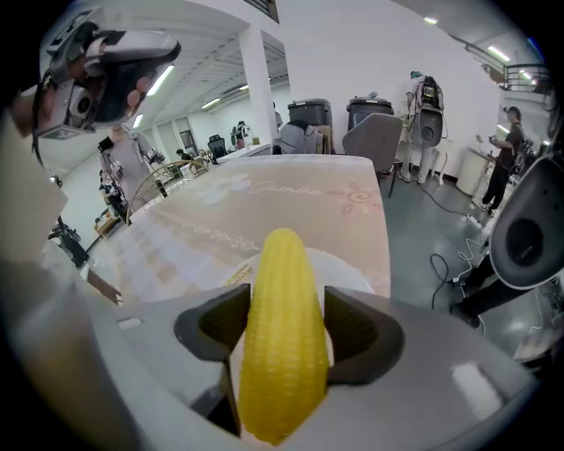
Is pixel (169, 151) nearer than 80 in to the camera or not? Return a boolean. false
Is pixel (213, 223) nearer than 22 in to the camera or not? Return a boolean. true
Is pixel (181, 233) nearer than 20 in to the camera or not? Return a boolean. true
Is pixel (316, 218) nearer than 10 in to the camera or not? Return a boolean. true
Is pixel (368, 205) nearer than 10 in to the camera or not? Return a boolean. true
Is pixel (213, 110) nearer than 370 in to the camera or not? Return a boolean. true
